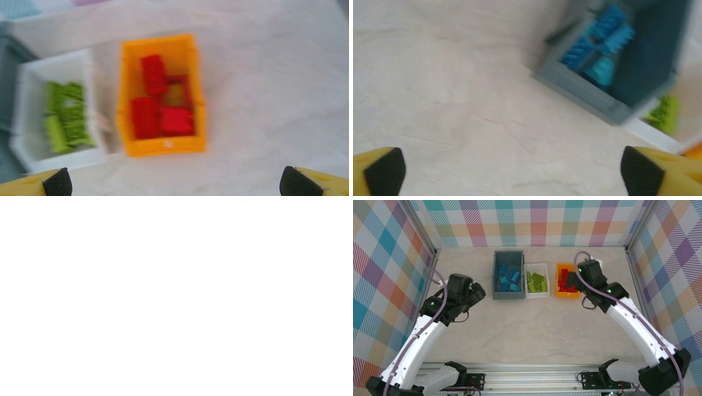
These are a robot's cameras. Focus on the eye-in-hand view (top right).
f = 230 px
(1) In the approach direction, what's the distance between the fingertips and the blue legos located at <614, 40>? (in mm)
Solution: Around 289 millimetres
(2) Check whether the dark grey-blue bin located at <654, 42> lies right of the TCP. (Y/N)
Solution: Y
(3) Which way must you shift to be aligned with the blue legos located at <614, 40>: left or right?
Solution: Right
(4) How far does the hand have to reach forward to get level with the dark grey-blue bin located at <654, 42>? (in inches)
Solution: Around 10.3 inches
